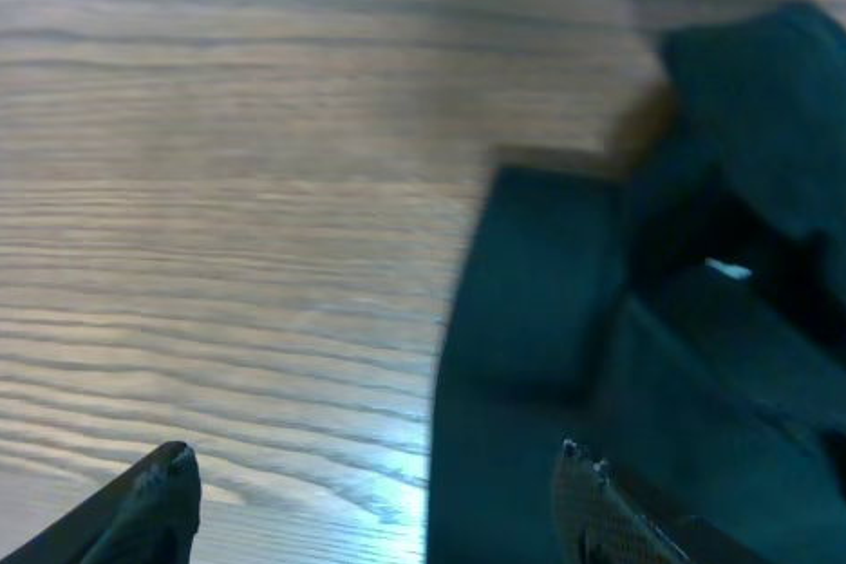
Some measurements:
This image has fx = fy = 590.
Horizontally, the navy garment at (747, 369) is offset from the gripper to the right.
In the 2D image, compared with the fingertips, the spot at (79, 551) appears lower.
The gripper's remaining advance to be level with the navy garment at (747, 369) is 93 mm.
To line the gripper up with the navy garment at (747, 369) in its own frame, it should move 128 mm to the right and 49 mm down.
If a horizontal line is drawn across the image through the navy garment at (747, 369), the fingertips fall below it.
